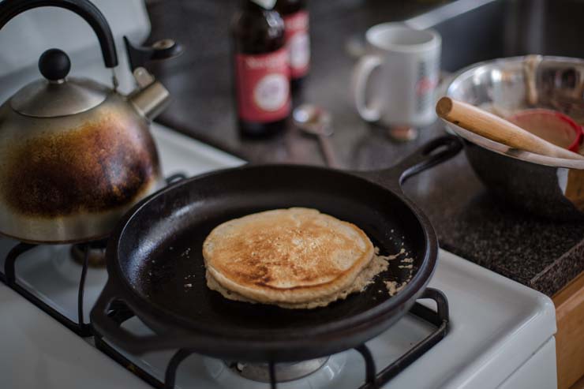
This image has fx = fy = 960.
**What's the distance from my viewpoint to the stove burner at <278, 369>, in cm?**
72.2

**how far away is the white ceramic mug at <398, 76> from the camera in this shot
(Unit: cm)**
101.4

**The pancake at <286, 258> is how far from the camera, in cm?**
74.4

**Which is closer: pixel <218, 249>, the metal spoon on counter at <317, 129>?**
pixel <218, 249>

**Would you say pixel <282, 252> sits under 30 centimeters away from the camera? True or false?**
False

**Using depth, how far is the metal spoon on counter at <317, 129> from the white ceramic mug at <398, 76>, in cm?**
10.4

